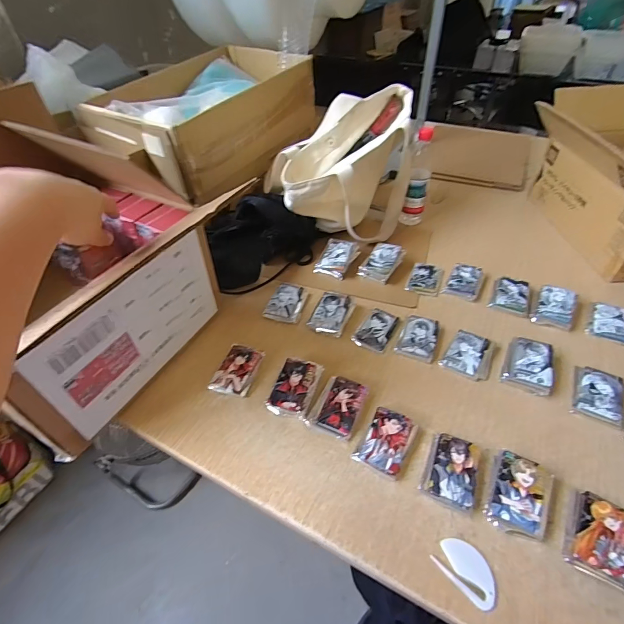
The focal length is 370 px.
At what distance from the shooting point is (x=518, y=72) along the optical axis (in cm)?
191.7

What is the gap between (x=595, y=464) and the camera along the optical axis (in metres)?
0.489

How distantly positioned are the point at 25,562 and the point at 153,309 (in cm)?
92.6

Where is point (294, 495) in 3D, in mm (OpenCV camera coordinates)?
(-22, 239, 477)

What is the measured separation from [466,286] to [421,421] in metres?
0.304

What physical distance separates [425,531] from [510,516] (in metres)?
0.101

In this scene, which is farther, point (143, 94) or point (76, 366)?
point (143, 94)

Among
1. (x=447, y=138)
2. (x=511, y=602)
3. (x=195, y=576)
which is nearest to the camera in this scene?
(x=511, y=602)

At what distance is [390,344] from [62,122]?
0.832m

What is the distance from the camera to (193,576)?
3.119ft

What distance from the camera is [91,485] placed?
1064mm

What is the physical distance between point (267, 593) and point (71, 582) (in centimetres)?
50.4

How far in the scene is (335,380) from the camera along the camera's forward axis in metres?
0.572

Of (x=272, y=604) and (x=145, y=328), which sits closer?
(x=145, y=328)

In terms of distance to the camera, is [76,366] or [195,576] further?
[195,576]

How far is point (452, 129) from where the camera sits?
127.9 centimetres

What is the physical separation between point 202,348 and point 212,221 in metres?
0.318

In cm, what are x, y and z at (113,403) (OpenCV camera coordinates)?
(-28.6, 13.2, 52.7)

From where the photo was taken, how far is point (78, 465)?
1.083 meters

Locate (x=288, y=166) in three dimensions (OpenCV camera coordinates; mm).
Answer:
(-48, -296, 742)

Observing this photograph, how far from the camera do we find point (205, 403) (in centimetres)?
56.8

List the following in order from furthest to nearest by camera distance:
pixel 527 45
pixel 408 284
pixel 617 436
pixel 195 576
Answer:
pixel 527 45 → pixel 195 576 → pixel 408 284 → pixel 617 436

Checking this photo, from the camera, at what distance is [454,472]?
1.548 ft
